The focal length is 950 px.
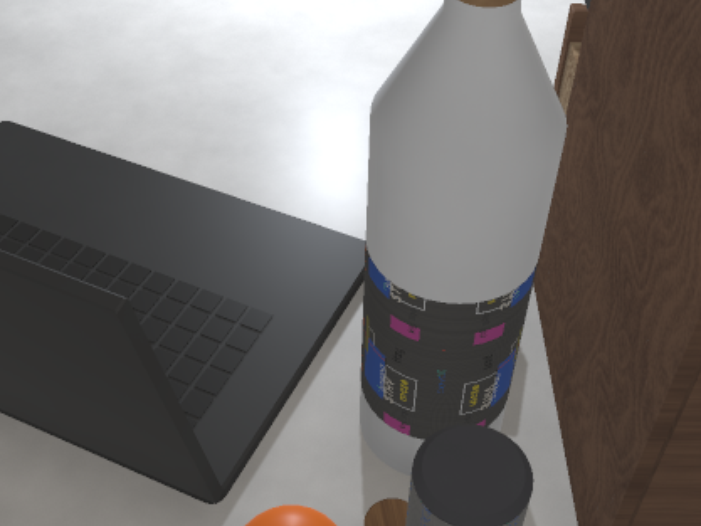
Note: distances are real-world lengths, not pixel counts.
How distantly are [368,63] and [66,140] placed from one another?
277mm

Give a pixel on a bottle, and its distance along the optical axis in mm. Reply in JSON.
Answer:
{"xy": [456, 207], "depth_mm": 409}

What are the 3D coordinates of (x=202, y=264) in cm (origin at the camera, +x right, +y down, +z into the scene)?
(-10.3, 0.1, 66.7)

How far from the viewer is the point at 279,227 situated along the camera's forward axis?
2.279 ft

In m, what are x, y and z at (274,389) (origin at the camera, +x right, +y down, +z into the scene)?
(-0.047, 0.078, 0.592)

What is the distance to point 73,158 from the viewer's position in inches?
29.37

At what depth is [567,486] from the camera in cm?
56.0

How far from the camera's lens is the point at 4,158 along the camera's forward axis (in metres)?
0.745

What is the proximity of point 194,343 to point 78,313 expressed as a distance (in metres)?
0.231

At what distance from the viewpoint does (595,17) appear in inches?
20.33

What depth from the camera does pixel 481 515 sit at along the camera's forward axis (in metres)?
0.396

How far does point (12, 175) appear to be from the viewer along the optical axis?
2.398ft

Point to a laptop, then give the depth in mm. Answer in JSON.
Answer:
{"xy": [73, 340], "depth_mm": 417}

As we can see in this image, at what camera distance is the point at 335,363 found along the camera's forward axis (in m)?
0.622
